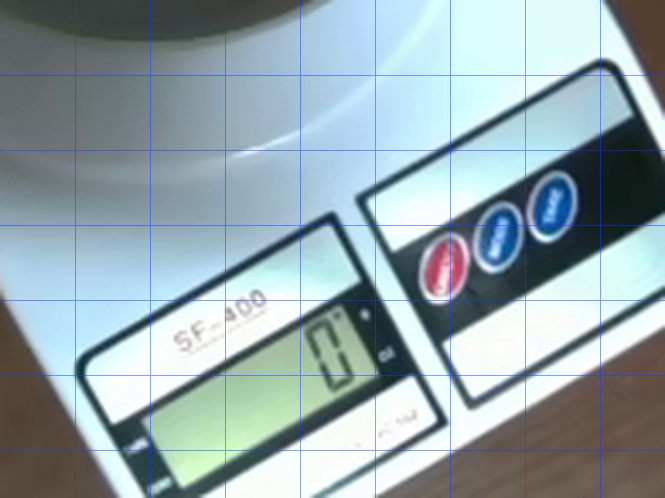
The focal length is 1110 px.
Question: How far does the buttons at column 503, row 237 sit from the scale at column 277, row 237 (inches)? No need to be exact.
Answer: distance from the scale at column 277, row 237 to the buttons at column 503, row 237 is roughly 2 inches

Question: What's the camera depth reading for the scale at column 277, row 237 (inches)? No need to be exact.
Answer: Measured from the camera, the scale at column 277, row 237 is 10 inches away.

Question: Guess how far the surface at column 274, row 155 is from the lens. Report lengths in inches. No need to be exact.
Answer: The surface at column 274, row 155 lies at roughly 10 inches from the camera.

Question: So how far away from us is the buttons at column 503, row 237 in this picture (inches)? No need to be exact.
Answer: The buttons at column 503, row 237 lie at roughly 10 inches from the camera.

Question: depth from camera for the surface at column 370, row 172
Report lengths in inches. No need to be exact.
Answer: By my estimate, the surface at column 370, row 172 is 10 inches from the camera.

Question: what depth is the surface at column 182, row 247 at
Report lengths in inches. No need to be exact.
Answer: The range from the camera to the surface at column 182, row 247 is 10 inches.

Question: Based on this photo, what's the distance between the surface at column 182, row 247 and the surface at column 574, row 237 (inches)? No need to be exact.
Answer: The estimated distance from the surface at column 574, row 237 to the surface at column 182, row 247 is 4 inches.

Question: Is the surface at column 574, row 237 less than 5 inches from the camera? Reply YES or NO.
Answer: NO

